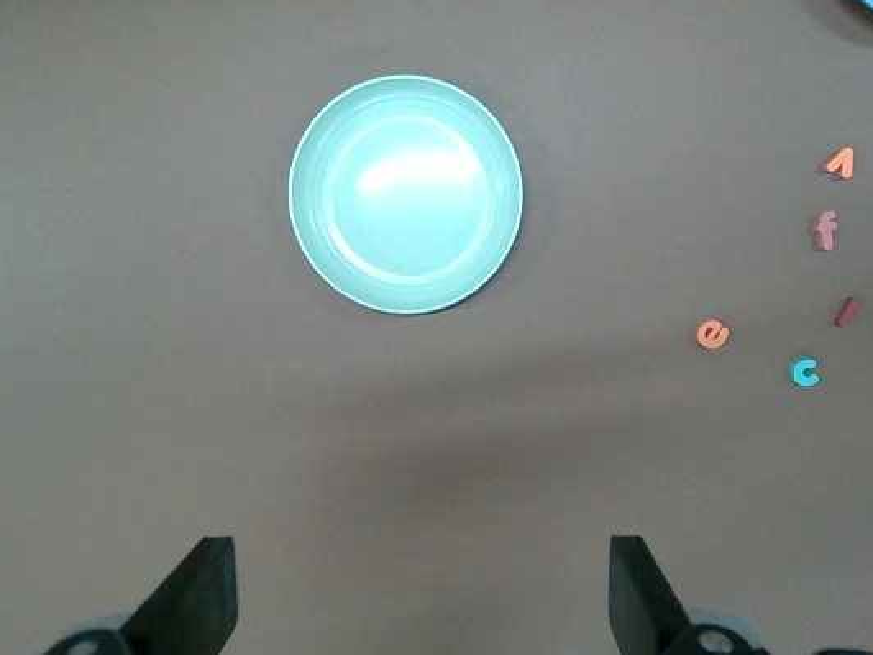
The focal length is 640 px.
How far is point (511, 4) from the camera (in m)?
0.53
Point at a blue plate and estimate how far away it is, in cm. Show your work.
Location: (406, 174)
Endpoints: (406, 76), (406, 312)
Span in pixels = 312 - 76 = 236 px
True span ~ 19.7 cm
Depth = focal length * true span / span in pixels = 640 * 19.7 / 236 = 53.4 cm
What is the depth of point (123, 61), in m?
0.54
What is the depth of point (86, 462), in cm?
58.8
